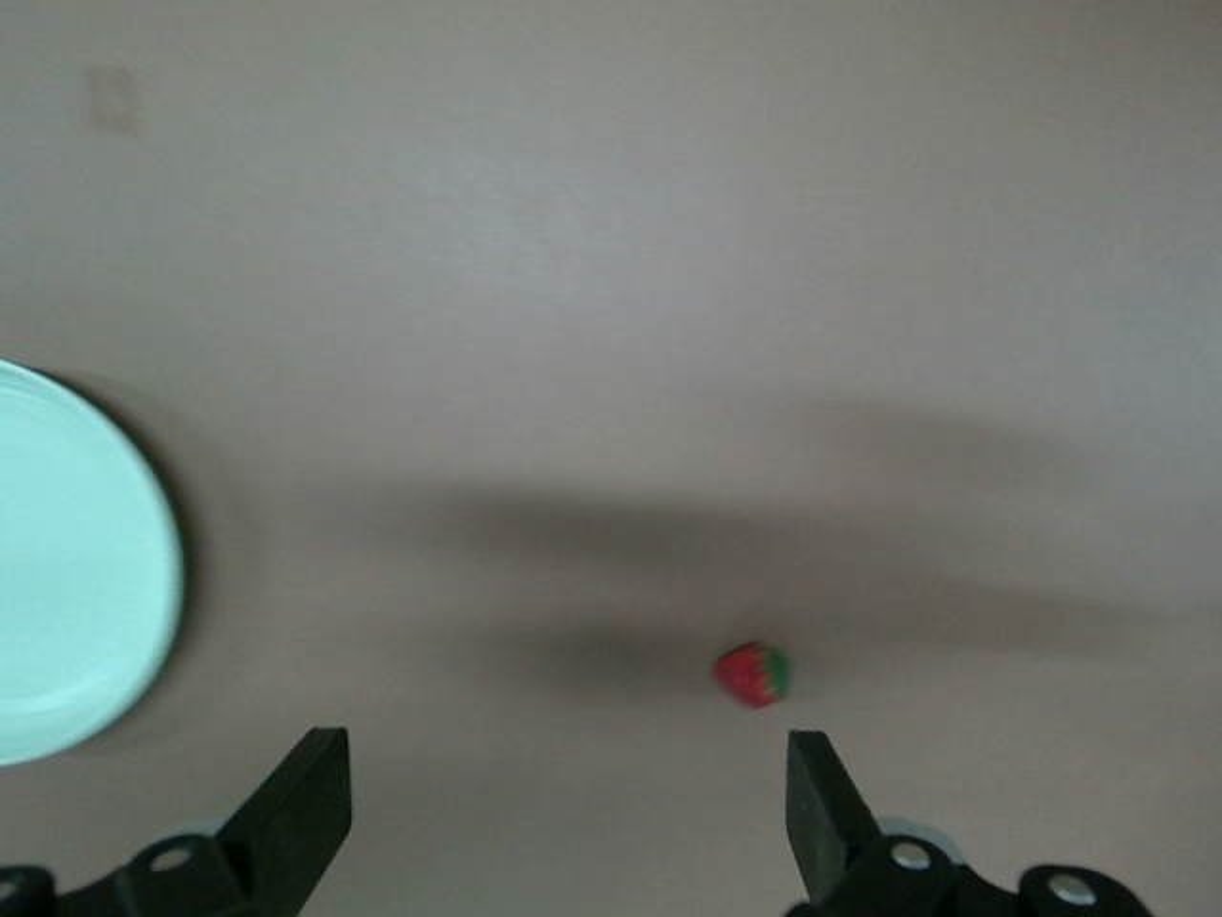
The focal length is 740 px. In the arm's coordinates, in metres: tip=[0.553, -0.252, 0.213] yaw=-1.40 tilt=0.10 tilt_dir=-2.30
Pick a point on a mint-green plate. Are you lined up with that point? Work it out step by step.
Mint-green plate: at (90, 553)
Going straight down, the gripper lands at: (569, 516)
Offset right in the picture ≈ -0.238 m
Offset up in the picture ≈ -0.009 m
Picture right, in the arm's axes = (cos(yaw), sin(yaw)) = (cos(-1.40), sin(-1.40)) = (0.170, -0.985)
Picture up, in the arm's axes = (-sin(yaw), cos(yaw)) = (0.985, 0.170)
Move = offset right * picture right + offset up * picture up = -0.238 * (0.170, -0.985) + (-0.009) * (0.985, 0.170) = (-0.049, 0.233) m
New position = tip + move = (0.553, -0.252) + (-0.049, 0.233) = (0.504, -0.019) m
Distance to move = sqrt((-0.049)^2 + 0.233^2) = 0.238 m
Lined up (within 0.02 m)? 0.238 >= 0.02, so no
